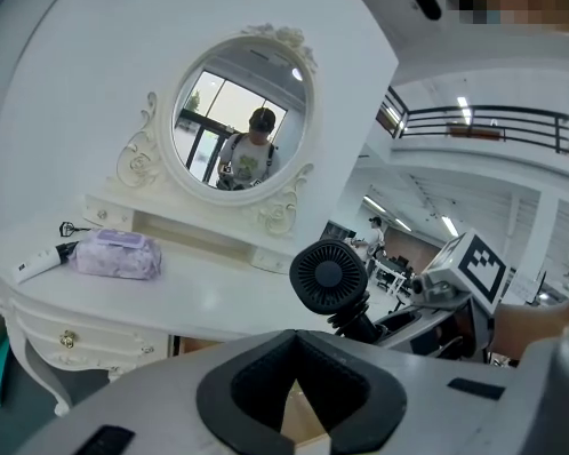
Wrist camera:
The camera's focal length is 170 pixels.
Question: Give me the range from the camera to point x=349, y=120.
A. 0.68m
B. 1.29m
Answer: A.

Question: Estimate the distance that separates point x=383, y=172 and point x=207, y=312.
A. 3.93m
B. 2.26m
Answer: A.

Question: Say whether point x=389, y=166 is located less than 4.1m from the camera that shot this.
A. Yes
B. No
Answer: A.

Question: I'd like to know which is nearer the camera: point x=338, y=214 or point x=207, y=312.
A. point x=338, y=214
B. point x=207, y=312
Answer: B.

